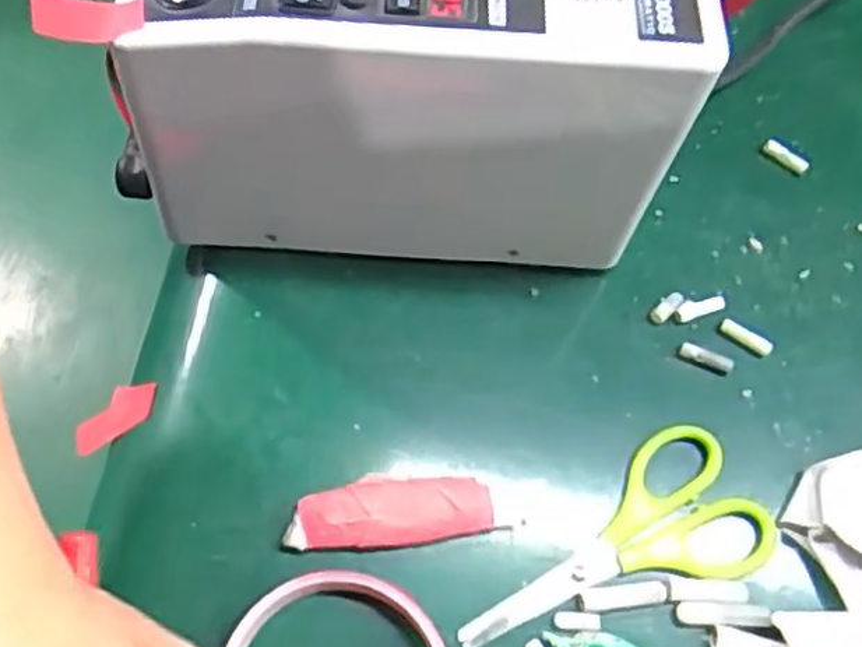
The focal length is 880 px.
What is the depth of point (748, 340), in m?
0.387
